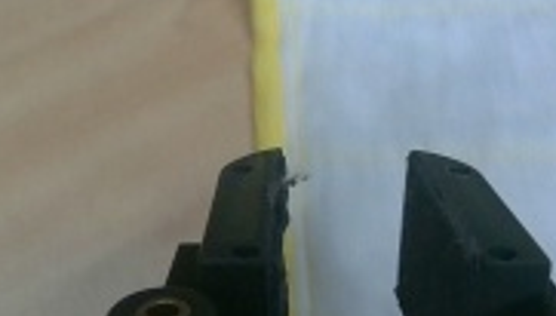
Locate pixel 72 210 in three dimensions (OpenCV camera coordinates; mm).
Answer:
(-50, 13, 163)

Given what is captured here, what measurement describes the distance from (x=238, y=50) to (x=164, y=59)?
0.80 inches

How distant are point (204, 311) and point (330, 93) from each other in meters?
0.113

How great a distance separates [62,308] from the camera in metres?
0.151

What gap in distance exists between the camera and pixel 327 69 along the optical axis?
0.591 feet

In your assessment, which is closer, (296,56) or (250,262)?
(250,262)

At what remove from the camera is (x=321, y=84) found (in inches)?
7.00

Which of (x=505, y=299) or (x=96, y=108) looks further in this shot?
(x=96, y=108)

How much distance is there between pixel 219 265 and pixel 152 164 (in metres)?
0.096

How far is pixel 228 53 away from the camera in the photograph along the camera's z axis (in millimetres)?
184

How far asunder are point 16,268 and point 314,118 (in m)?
0.081

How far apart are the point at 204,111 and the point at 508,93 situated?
7.9 centimetres

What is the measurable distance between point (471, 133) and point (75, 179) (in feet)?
0.329

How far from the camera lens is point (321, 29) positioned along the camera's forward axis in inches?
7.36

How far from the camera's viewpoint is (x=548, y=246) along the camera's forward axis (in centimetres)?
15.3

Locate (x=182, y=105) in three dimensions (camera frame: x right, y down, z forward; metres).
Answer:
(-0.025, -0.014, 0.177)

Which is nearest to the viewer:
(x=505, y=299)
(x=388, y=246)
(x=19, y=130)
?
(x=505, y=299)

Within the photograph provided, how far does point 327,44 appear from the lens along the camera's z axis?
18.4 centimetres

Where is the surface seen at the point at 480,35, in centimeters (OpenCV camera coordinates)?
(5.5, -3.3, 18.3)

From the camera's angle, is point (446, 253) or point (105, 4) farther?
point (105, 4)

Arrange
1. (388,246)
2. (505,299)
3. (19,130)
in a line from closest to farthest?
(505,299), (388,246), (19,130)

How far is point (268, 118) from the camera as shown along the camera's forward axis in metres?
0.173

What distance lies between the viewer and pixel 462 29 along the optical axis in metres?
0.185
